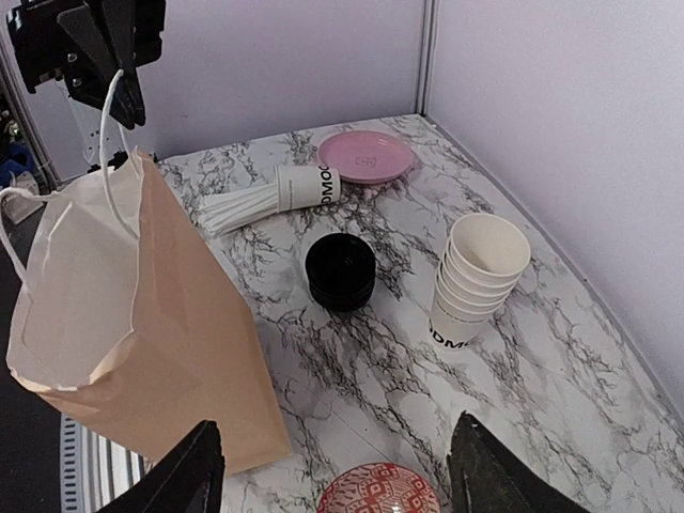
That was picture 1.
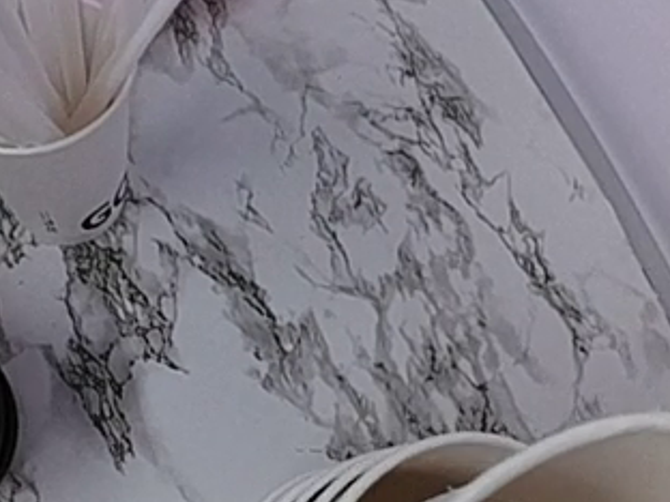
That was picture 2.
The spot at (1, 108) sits 240 millimeters from the camera.
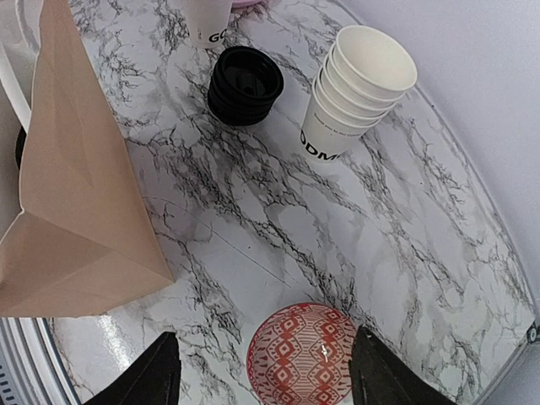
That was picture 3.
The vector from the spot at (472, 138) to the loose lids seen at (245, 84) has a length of 433 millimeters.
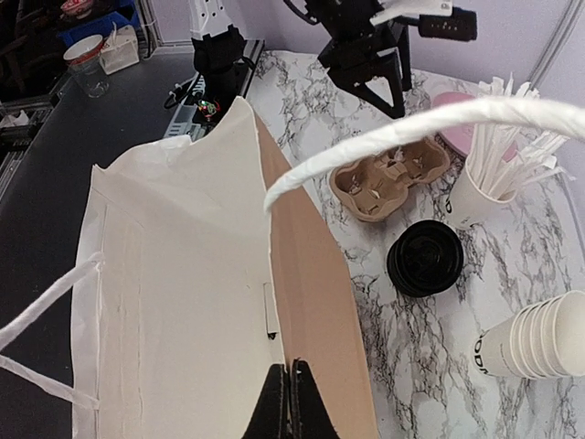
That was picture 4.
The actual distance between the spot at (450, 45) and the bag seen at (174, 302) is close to 794 millimeters.
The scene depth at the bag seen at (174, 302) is 378 millimeters.
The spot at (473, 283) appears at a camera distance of 408 millimeters.
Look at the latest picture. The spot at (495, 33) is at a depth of 553 millimeters.
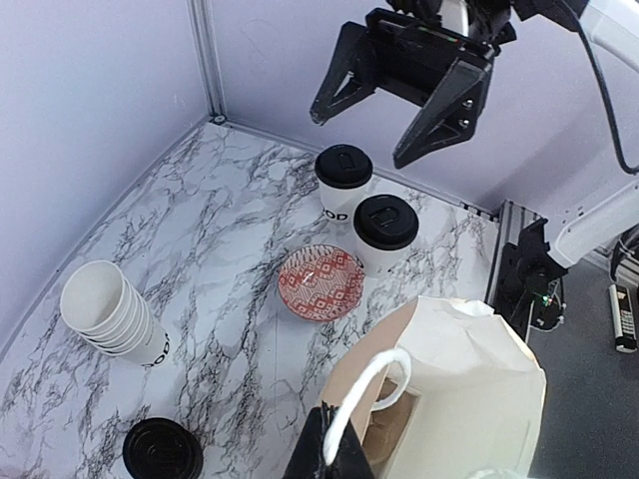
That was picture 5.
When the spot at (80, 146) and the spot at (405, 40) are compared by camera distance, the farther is the spot at (80, 146).
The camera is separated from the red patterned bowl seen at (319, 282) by 506 millimeters.
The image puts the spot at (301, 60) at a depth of 607 millimeters.
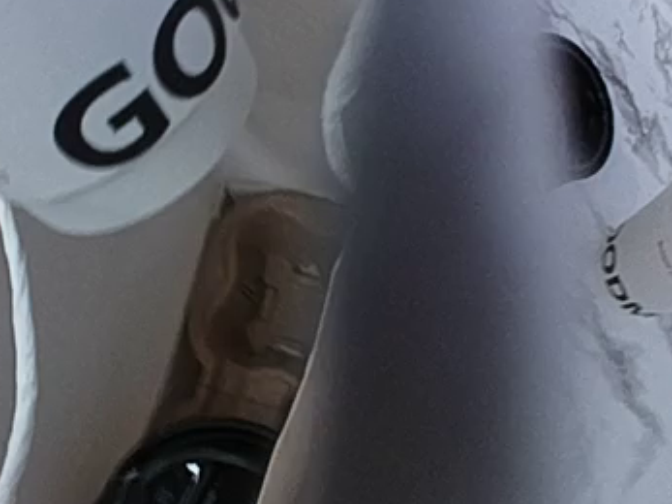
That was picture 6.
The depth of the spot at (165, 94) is 103 millimeters.
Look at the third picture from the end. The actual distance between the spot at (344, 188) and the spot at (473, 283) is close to 248 millimeters.
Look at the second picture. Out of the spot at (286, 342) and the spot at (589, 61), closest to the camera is the spot at (286, 342).
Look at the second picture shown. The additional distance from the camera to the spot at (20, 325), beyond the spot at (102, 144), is 51 millimeters.
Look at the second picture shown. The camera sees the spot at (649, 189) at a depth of 441 millimeters.
